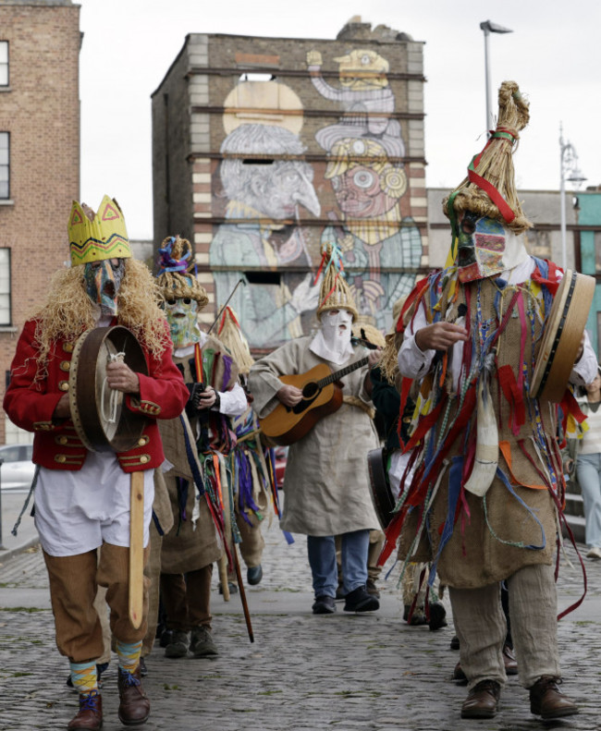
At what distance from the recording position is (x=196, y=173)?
1485 inches

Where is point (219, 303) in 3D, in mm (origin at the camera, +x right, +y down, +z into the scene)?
(-2319, -1776, 37562)

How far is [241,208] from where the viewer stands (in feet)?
125

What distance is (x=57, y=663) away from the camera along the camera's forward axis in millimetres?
6863

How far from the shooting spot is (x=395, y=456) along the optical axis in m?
7.99

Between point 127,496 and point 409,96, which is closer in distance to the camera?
point 127,496

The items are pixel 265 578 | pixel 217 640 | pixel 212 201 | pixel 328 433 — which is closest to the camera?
pixel 217 640

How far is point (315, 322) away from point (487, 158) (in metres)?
32.5

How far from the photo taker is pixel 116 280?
5.73m

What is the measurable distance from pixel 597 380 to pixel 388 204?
33.9 metres

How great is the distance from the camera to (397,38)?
133 ft

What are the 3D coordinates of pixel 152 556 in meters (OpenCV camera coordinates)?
(-0.72, 0.93, 6.35)

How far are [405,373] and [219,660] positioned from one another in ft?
6.92

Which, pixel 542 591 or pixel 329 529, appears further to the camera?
pixel 329 529

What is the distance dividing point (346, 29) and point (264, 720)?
125 feet

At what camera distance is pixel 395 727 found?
5.10 m

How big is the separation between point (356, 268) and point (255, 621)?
102ft

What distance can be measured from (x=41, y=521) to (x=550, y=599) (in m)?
2.11

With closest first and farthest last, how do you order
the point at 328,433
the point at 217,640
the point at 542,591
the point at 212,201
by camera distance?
the point at 542,591 < the point at 217,640 < the point at 328,433 < the point at 212,201

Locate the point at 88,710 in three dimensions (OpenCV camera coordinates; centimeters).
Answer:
(-85, 139, 526)

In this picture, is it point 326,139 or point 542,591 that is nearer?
point 542,591

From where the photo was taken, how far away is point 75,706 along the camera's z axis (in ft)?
18.8

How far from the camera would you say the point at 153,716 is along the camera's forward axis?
5.54 meters
